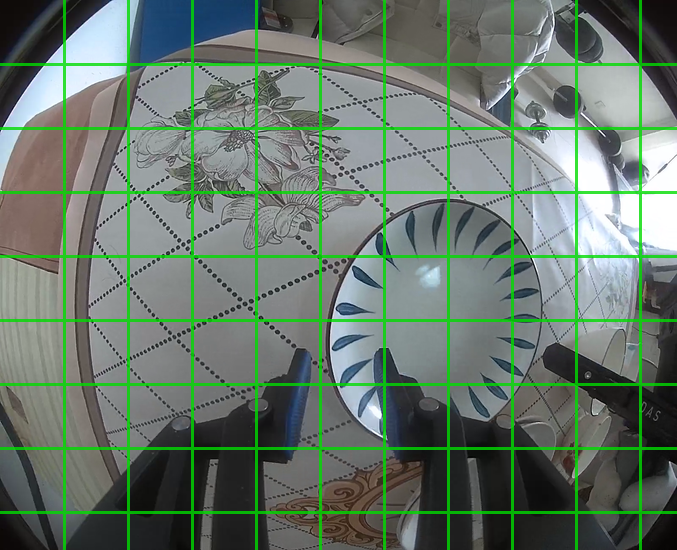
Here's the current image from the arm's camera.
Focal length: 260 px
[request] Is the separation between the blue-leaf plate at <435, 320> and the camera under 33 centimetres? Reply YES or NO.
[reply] YES
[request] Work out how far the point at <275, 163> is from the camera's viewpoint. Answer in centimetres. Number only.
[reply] 16.4
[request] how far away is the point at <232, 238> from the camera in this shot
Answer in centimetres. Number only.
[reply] 16.3
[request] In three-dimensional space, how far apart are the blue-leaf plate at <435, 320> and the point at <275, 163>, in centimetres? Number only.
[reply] 16.6
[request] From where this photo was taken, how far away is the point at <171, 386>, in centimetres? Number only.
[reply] 16.1
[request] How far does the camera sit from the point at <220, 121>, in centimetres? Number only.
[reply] 15.4
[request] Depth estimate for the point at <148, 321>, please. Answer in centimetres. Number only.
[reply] 15.6
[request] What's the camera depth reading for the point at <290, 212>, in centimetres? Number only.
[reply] 16.8
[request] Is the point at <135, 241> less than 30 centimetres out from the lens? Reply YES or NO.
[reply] YES
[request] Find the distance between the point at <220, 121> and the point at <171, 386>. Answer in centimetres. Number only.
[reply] 21.1
